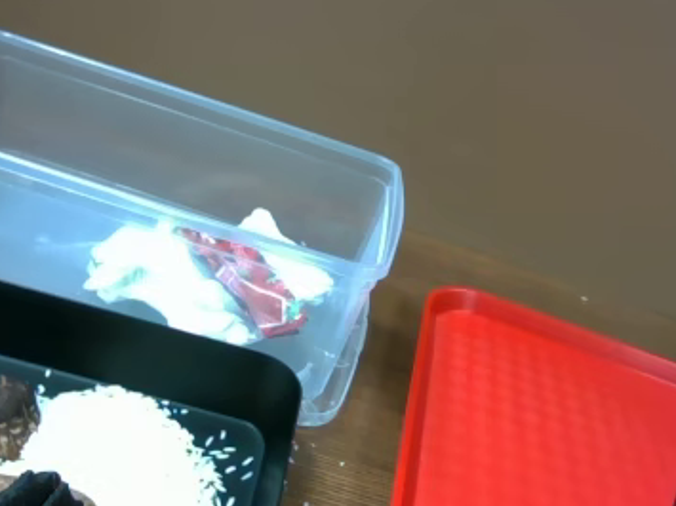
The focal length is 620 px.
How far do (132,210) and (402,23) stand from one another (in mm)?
349

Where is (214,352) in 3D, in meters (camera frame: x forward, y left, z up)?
(0.320, 0.063, -0.052)

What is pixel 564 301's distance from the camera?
1.915 feet

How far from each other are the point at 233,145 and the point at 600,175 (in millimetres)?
347

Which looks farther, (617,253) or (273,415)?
(617,253)

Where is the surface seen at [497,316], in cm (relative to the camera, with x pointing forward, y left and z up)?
(51.5, -13.6, -5.4)

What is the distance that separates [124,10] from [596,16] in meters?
0.420

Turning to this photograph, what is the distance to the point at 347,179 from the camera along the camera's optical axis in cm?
46.2

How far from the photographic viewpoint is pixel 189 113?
1.522 ft

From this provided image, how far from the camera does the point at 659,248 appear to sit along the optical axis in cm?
60.0

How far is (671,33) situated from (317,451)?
46.3 cm

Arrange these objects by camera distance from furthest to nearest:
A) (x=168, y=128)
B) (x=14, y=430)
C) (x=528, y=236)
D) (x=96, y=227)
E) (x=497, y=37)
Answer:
(x=528, y=236) → (x=497, y=37) → (x=168, y=128) → (x=96, y=227) → (x=14, y=430)

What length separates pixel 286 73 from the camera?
0.585 metres

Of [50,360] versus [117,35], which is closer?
[50,360]

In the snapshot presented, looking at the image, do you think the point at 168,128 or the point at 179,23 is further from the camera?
the point at 179,23

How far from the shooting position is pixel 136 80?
0.462 m

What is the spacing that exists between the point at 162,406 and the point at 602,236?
46.2cm

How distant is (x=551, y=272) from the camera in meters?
0.627

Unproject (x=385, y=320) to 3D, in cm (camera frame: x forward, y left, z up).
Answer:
(46.7, -3.7, -5.2)

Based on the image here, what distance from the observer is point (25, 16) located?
0.599m

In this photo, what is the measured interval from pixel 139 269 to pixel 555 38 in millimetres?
413

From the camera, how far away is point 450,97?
572 millimetres

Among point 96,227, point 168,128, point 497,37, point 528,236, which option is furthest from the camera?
point 528,236
